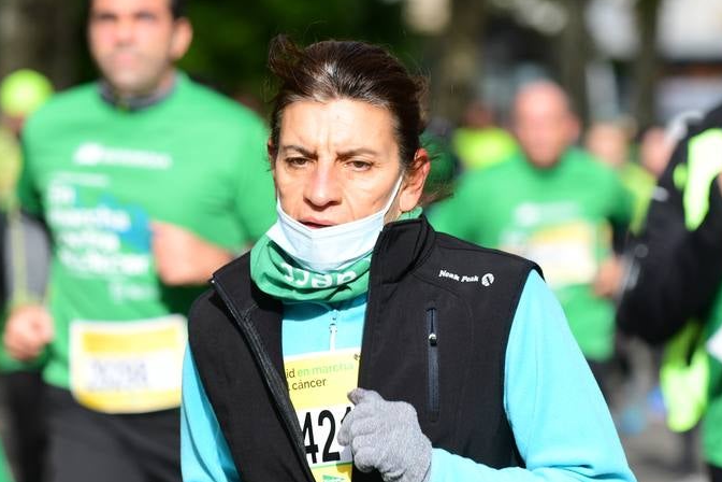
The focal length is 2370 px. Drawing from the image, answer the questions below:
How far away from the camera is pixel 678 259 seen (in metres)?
5.48

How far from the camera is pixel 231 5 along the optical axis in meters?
25.4

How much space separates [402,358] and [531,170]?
7205 mm

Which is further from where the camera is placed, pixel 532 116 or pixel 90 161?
pixel 532 116

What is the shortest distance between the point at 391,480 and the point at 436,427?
0.19m

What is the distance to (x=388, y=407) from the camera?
331 cm

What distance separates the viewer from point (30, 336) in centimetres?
614

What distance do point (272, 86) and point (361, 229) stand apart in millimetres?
452

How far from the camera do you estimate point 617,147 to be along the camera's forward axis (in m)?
16.4

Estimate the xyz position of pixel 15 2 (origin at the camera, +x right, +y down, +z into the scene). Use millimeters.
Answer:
(-2601, -1790, 17915)

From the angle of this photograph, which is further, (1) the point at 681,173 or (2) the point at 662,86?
(2) the point at 662,86

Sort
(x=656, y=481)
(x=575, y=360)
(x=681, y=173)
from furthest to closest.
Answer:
(x=656, y=481) → (x=681, y=173) → (x=575, y=360)

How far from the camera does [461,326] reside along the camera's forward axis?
137 inches

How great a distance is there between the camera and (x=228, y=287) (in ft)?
11.9

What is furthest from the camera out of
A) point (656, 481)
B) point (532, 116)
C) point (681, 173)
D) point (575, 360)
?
point (656, 481)

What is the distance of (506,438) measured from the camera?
353cm

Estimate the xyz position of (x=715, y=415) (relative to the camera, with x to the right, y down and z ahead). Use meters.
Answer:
(0.85, 0.42, 5.67)

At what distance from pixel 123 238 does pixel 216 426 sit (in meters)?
2.46

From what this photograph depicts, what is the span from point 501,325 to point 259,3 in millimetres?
22260

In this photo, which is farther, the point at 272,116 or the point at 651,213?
the point at 651,213

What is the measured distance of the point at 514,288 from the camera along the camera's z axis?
351 cm

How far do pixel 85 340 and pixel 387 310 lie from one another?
8.87 ft

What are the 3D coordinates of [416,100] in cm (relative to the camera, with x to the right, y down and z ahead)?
(9, -22, 369)
